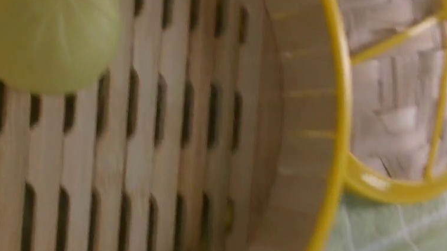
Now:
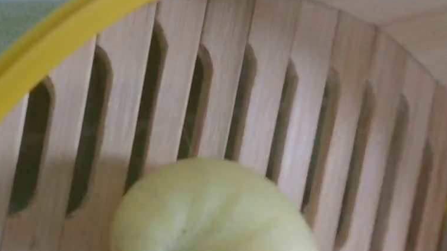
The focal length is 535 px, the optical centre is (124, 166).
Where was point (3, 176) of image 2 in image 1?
out of view
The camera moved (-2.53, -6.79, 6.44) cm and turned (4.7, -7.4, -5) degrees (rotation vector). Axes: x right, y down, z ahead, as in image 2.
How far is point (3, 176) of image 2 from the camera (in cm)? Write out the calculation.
Match in image 1: out of view, so can't triangulate
Depth ≈ 12.4 cm
